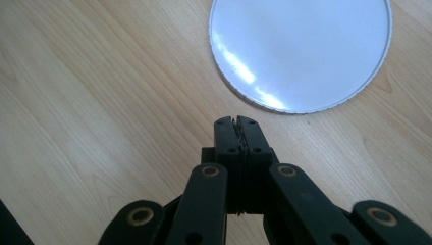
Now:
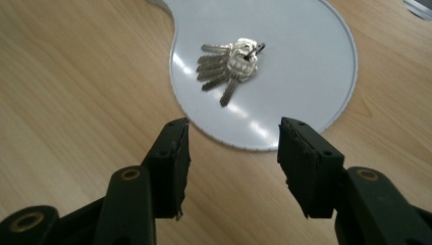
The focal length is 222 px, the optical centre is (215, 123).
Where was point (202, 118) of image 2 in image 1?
[237, 79]
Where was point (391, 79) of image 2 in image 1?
[418, 58]
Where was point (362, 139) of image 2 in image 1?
[378, 112]
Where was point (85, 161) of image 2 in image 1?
[125, 109]
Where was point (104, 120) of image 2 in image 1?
[143, 73]
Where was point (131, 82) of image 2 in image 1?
[169, 37]
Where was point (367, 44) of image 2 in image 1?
[403, 20]
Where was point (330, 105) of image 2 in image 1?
[356, 78]
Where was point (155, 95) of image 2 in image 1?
[192, 52]
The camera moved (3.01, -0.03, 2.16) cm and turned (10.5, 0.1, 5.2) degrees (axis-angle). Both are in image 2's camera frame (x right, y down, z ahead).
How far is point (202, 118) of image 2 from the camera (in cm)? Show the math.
Match in image 1: (237, 79)
Lens distortion: small
Without the rotation = (237, 79) rotated by (-10.5, -0.1, -5.2) degrees = (234, 118)
Shift in x = 234 - 202 = 32 px
Pixels from centre = 234 - 215 = 19 px
Depth = (focal length · move right - pixels from centre · move ahead) / shift = (222 · 3.01 - 19 · 2.16) / 32 = (668.22 - 41.04) / 32 = 627.18 / 32 = 19.6 cm
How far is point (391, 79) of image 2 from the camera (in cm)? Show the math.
Match in image 1: (418, 58)
Lens distortion: small
Without the rotation = (418, 58) rotated by (-10.5, -0.1, -5.2) degrees = (404, 83)
Shift in x = 404 - 391 = 13 px
Pixels from centre = 404 - 215 = 189 px
Depth = (focal length · move right - pixels from centre · move ahead) / shift = (222 · 3.01 - 189 · 2.16) / 13 = (668.22 - 408.24) / 13 = 259.98 / 13 = 20.0 cm
